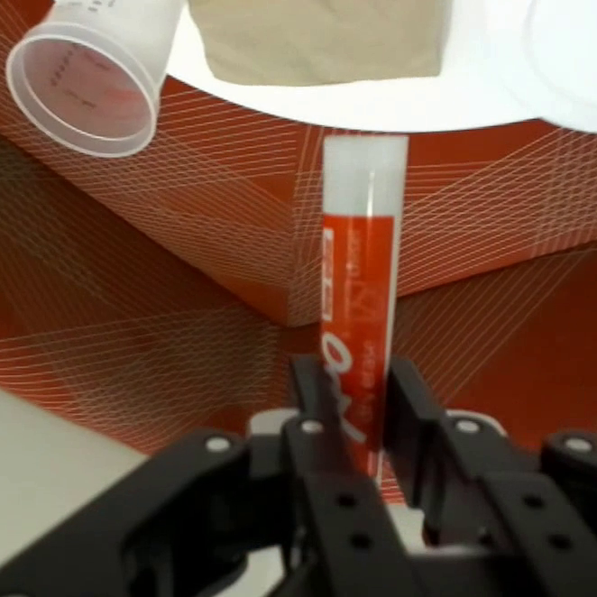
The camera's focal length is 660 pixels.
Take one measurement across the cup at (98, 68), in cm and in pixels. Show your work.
Actual span ≈ 8.8 cm
Opposite edges: (11, 48), (163, 83)
Span in pixels = √((163 - 11)² + (83 - 48)²) = 156 px
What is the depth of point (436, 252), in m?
1.022
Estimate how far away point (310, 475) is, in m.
0.106
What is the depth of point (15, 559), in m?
0.092
